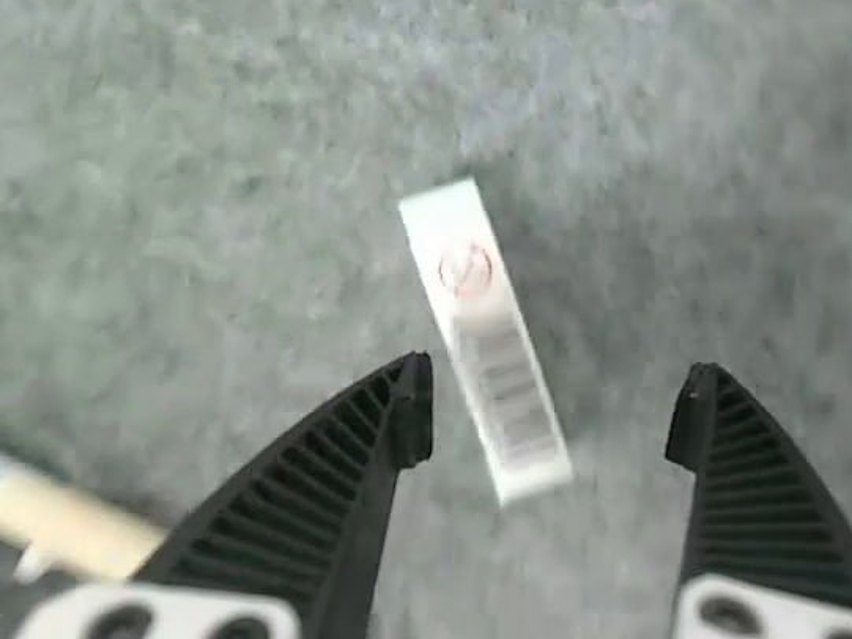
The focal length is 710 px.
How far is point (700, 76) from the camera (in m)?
0.15
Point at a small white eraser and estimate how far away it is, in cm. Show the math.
Location: (485, 340)
Edges: (449, 353), (525, 327)
Size in the image = √((525 - 449)² + (353 - 327)²) = 80 px
Physical size ≈ 1.5 cm
Distance from the camera = focal length × physical size / size in the image = 710 × 1.5 / 80 = 13.3 cm
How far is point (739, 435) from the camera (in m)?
0.11
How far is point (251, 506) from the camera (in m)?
0.09
